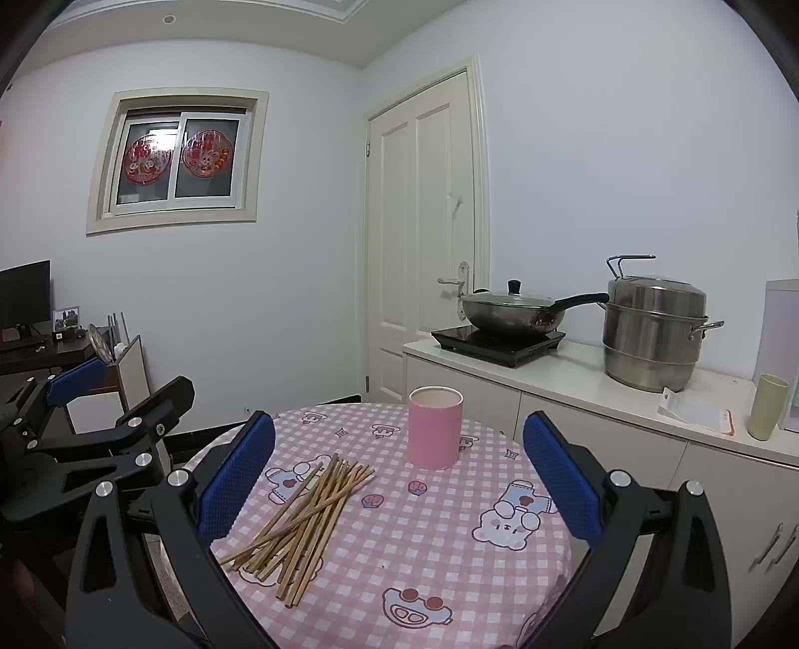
[request] Determine the vector, in m, from the camera's origin to the pink cup, with components along x right, y up, z backward.
[reply] (0.049, -0.112, -0.405)
